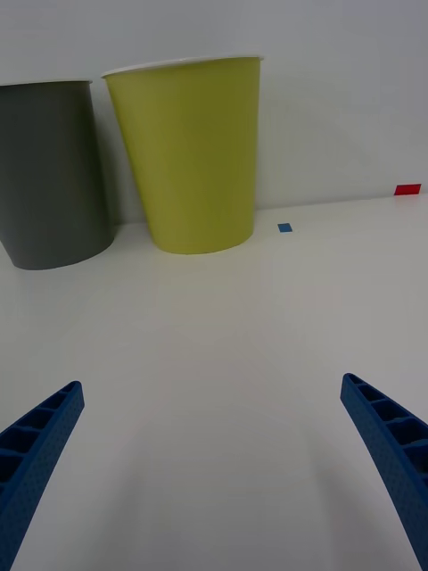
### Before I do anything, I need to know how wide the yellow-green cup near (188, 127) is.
168 mm

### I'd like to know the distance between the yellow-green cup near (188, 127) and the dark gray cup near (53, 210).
211 mm

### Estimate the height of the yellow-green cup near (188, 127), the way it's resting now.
225 mm

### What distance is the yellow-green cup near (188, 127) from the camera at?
404 mm

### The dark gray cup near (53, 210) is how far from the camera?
465 mm

